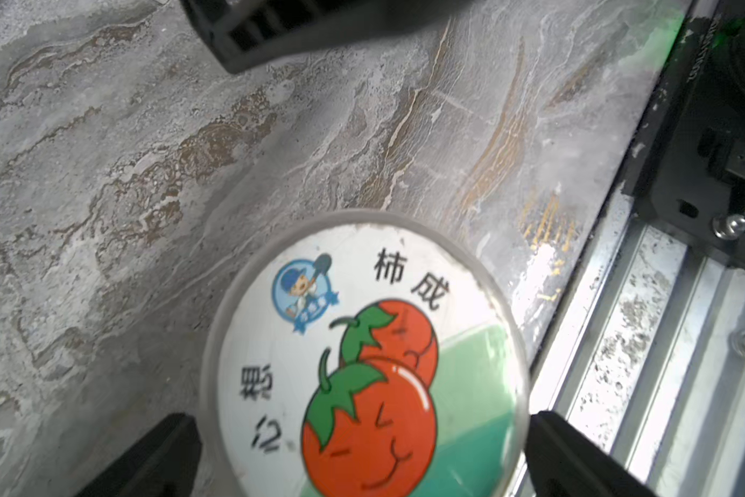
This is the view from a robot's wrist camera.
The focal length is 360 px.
What's the hand-relative offset to the tomato-lid container at pixel (364, 410)?
The arm brings its fingertips to the tomato-lid container at pixel (364, 410) by translating the gripper 0.000 m to the right, 0.014 m up and 0.004 m back.
